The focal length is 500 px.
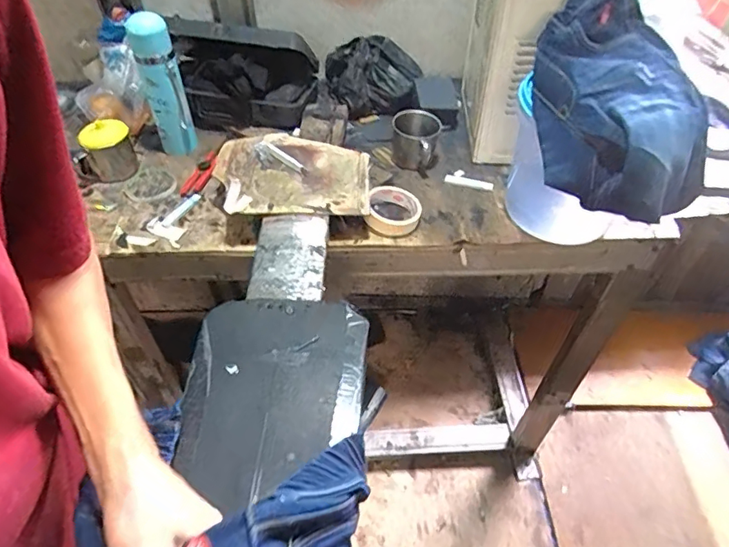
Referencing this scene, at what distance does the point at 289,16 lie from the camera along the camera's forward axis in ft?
3.515

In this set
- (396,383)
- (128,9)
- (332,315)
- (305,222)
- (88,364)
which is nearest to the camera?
(88,364)

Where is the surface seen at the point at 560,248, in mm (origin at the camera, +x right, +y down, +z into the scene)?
(318, -40, 819)

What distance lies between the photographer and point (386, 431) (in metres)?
1.416

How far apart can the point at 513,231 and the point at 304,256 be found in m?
0.336

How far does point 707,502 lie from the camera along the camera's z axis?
1376 mm

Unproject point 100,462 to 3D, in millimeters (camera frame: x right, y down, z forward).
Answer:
(-188, 135, 360)

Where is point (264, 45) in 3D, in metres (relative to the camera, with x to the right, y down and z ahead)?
(-0.179, -0.406, 0.896)

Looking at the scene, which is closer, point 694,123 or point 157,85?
point 694,123

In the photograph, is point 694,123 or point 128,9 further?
point 128,9

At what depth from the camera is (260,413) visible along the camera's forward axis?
0.539 m

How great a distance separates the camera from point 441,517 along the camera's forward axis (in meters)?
1.310

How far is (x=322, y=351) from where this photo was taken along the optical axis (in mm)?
575

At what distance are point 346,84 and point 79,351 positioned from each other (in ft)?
2.520

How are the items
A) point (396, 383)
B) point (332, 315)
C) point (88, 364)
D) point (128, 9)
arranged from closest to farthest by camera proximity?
point (88, 364), point (332, 315), point (128, 9), point (396, 383)

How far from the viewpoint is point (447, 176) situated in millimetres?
887

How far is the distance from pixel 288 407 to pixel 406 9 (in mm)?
901

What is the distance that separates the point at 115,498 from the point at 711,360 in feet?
5.767

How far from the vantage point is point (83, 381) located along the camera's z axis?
1.229 feet

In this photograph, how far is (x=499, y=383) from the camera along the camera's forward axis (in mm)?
1508

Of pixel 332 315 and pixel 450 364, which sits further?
pixel 450 364

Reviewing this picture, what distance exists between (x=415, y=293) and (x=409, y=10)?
897mm

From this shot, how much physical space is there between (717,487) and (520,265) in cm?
108.6
